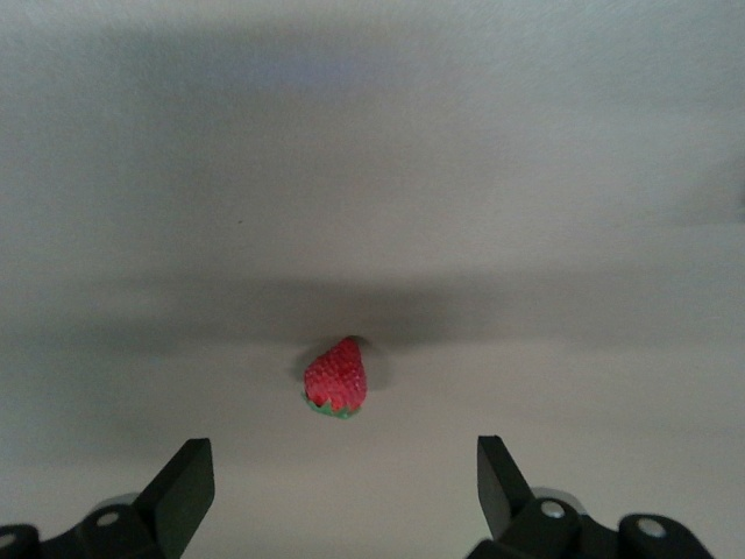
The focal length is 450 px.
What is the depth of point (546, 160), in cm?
17.7
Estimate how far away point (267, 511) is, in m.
0.305
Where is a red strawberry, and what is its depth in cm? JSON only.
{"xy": [334, 377], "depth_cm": 21.3}
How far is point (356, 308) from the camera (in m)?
0.217
